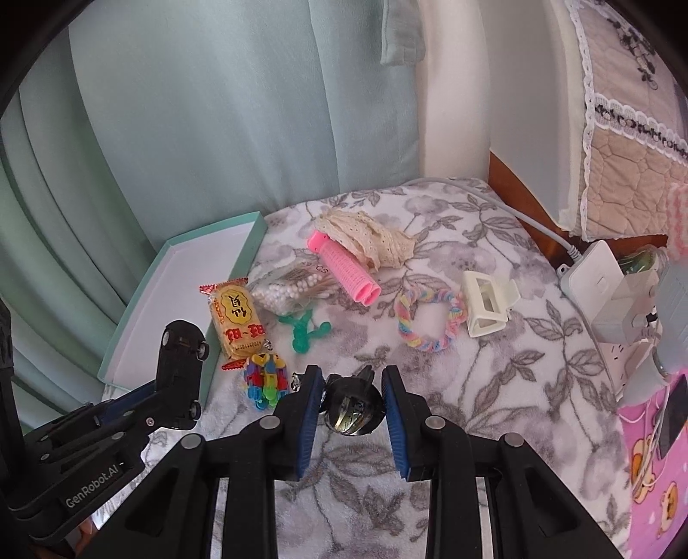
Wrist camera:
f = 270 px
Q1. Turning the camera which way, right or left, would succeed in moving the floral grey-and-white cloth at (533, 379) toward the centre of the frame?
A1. right

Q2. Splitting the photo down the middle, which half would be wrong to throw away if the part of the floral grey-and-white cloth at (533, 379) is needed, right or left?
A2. right

